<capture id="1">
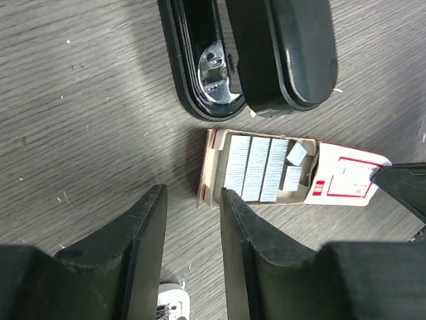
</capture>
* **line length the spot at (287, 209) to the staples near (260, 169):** 1.9 in.
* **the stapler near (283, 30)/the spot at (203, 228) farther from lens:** The spot at (203, 228).
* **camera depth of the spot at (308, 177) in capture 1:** 7.8 in.
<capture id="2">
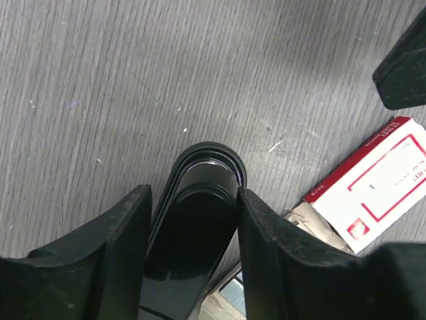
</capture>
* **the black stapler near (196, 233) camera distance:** 4.9 in.
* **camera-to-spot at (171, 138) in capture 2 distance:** 7.0 in.
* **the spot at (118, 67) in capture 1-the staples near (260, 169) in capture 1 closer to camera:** The spot at (118, 67) in capture 1.
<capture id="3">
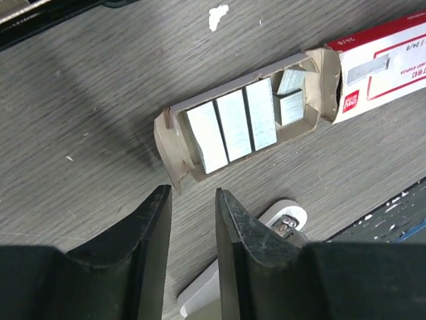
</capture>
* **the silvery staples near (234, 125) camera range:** 5.8 in.
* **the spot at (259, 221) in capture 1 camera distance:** 4.0 in.
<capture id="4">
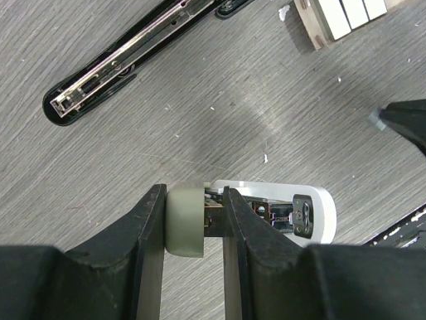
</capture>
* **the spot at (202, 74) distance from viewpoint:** 9.4 in.
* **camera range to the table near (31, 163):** 10.1 in.
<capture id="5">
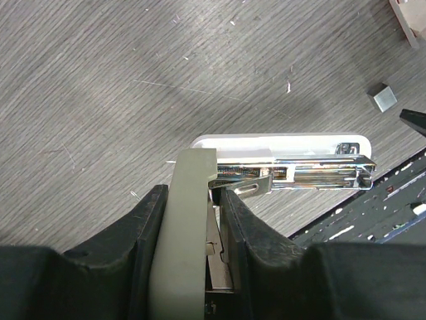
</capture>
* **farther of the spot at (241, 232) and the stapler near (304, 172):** The stapler near (304, 172).
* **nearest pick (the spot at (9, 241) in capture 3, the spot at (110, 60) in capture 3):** The spot at (110, 60) in capture 3.
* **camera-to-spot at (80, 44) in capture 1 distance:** 4.8 in.
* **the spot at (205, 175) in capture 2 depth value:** 5.3 in.
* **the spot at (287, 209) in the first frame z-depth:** 8.3 in.
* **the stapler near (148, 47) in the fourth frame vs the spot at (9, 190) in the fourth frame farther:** The spot at (9, 190) in the fourth frame.
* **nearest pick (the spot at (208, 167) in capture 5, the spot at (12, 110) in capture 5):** The spot at (208, 167) in capture 5.
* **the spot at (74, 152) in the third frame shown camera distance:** 5.2 in.
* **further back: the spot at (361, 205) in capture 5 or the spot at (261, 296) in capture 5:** The spot at (361, 205) in capture 5.
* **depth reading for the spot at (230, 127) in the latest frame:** 8.9 in.
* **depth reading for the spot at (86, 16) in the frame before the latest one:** 8.8 in.
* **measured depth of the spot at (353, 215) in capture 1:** 9.9 in.
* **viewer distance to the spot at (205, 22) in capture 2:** 6.8 in.
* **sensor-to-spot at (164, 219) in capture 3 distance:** 4.8 in.
